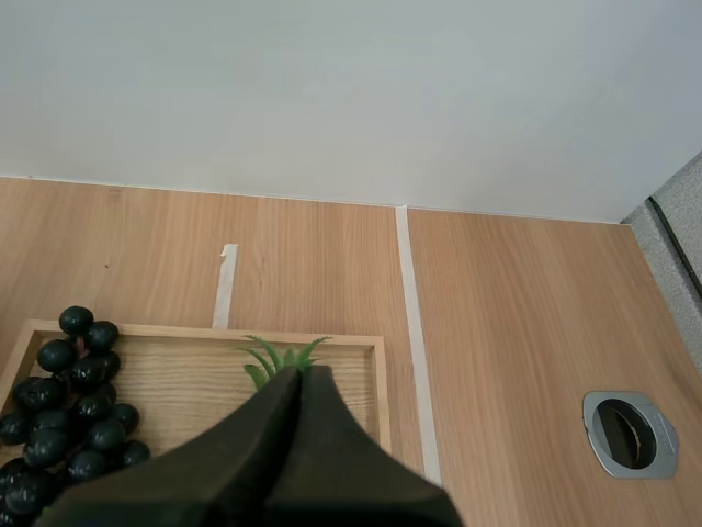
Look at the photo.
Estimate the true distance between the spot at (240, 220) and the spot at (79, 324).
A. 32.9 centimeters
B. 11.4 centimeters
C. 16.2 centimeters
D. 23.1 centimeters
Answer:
C. 16.2 centimeters
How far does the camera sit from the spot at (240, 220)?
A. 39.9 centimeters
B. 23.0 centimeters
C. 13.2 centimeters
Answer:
A. 39.9 centimeters
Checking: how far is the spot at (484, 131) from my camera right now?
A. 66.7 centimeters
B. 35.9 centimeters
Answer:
B. 35.9 centimeters
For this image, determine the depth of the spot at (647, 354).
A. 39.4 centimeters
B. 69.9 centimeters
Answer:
A. 39.4 centimeters
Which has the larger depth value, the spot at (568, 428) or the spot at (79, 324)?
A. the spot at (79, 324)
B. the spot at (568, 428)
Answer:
B. the spot at (568, 428)
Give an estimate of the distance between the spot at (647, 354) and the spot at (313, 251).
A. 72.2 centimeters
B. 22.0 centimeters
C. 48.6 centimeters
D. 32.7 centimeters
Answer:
D. 32.7 centimeters
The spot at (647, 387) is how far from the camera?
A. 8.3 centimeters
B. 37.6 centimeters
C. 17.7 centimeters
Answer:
B. 37.6 centimeters
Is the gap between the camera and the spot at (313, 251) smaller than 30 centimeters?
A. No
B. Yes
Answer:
A. No
